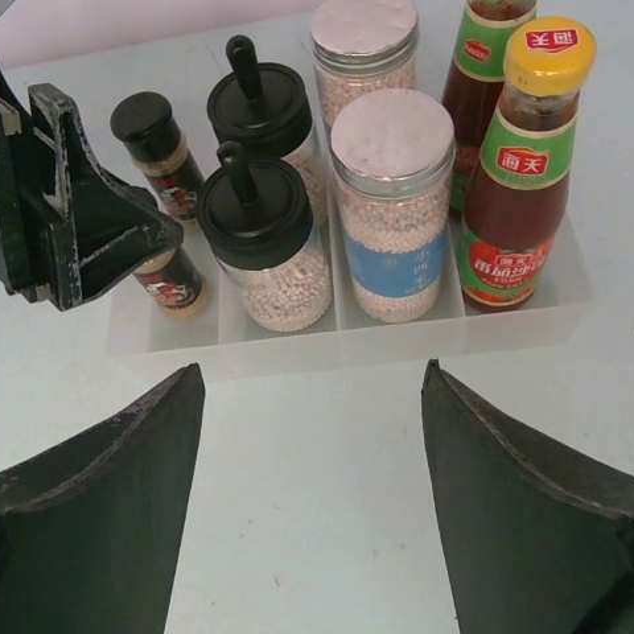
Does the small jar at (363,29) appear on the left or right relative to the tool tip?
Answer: right
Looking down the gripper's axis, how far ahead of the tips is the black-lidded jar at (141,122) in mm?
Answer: 236
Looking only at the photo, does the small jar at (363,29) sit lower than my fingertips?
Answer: no
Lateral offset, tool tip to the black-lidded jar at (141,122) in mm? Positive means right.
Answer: -106
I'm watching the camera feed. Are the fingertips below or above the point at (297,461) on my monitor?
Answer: above
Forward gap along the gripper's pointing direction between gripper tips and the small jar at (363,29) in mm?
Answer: 219
